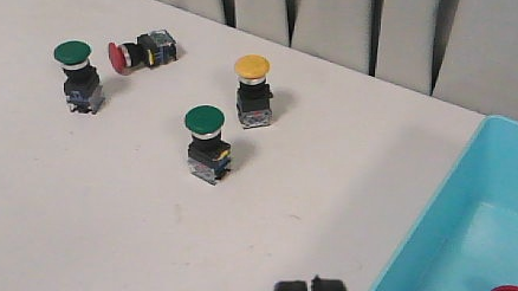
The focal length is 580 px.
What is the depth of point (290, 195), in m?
0.599
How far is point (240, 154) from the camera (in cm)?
63.7
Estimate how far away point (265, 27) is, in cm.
78.4
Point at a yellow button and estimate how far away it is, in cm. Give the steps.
Location: (252, 66)
Edges: (234, 66), (269, 66)
Apparent size = 269 - 234 = 35 px
True size: about 3.7 cm
Distance = focal length * true size / apparent size = 580 * 3.7 / 35 = 61.3 cm
